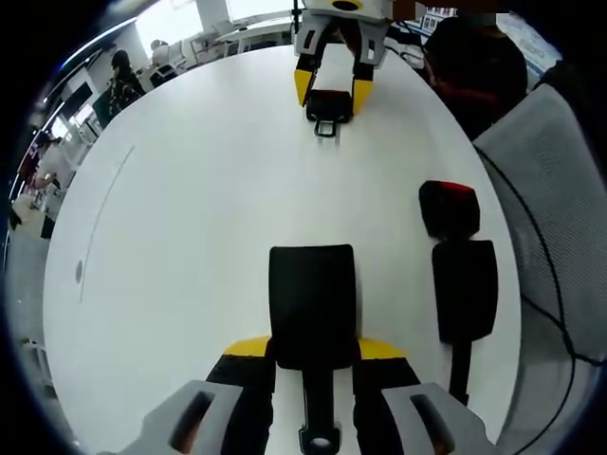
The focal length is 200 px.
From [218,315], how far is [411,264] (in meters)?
0.150

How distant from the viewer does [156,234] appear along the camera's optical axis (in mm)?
158

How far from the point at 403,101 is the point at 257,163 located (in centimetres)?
22.8

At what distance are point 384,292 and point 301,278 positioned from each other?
6.6 centimetres

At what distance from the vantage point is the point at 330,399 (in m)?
0.088

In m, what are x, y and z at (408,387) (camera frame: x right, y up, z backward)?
(0.035, -0.053, -0.052)

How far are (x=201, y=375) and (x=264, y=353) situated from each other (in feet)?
0.293

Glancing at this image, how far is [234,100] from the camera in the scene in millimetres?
233

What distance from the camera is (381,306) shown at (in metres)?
0.130

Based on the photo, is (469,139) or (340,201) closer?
(340,201)

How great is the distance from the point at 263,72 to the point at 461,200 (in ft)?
1.255

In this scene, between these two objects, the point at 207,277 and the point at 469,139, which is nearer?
the point at 207,277

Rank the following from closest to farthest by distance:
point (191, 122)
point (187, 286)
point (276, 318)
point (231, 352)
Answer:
point (231, 352) < point (276, 318) < point (187, 286) < point (191, 122)

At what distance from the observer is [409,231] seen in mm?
148

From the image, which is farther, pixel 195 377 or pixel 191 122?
pixel 191 122

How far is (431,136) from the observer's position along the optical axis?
0.621ft

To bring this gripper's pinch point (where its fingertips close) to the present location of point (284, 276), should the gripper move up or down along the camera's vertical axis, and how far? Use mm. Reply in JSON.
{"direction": "up", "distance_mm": 39}

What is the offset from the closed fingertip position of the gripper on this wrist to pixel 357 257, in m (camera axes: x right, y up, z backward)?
(0.029, 0.046, -0.027)

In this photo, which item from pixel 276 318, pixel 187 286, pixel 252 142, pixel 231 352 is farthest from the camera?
pixel 252 142

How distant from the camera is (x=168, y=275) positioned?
0.470ft

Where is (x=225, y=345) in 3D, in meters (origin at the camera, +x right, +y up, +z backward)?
(-0.064, -0.078, -0.123)

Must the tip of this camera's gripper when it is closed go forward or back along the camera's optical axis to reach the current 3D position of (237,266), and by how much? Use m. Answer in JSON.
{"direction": "forward", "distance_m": 0.029}

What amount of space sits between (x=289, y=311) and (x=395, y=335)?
80 mm

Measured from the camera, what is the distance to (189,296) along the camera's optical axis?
0.137 metres

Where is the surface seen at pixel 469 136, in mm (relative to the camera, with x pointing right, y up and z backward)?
(228, 148, -193)

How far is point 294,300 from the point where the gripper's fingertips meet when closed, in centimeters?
3.3

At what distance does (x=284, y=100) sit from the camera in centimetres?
22.2
